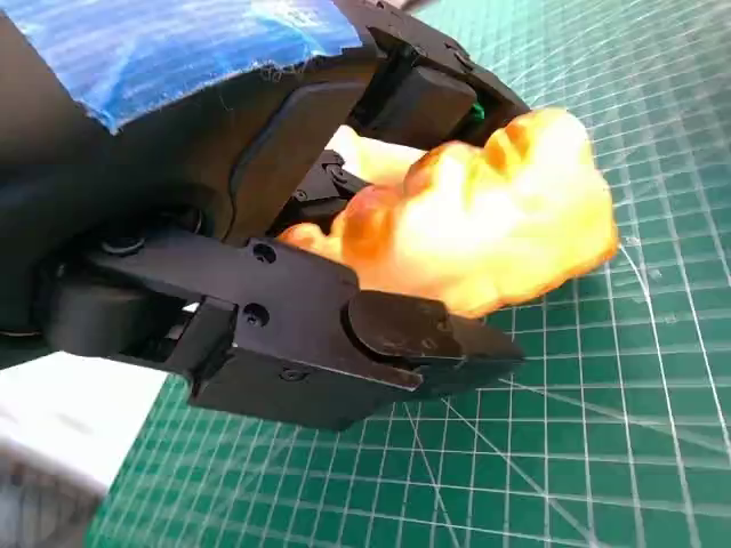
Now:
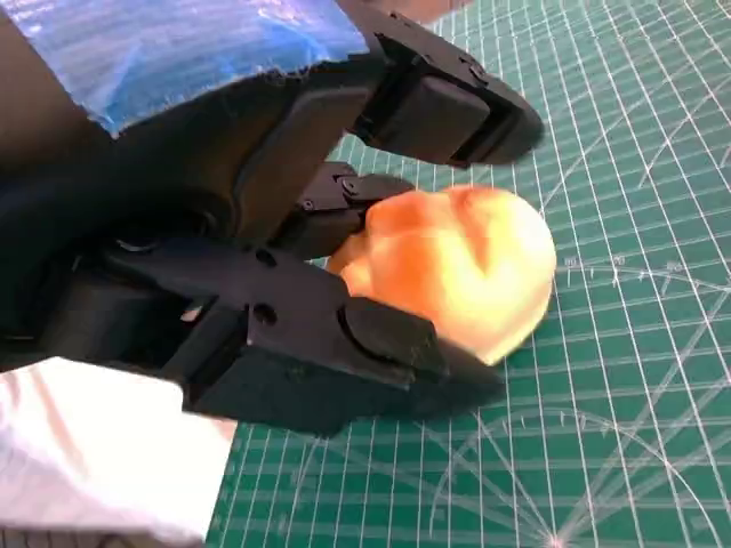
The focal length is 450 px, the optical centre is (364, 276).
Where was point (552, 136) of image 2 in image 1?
hidden
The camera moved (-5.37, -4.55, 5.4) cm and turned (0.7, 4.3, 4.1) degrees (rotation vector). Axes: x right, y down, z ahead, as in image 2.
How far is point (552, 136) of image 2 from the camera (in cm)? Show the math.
Match in image 1: hidden, so can't triangulate
Estimated depth ~ 19.8 cm
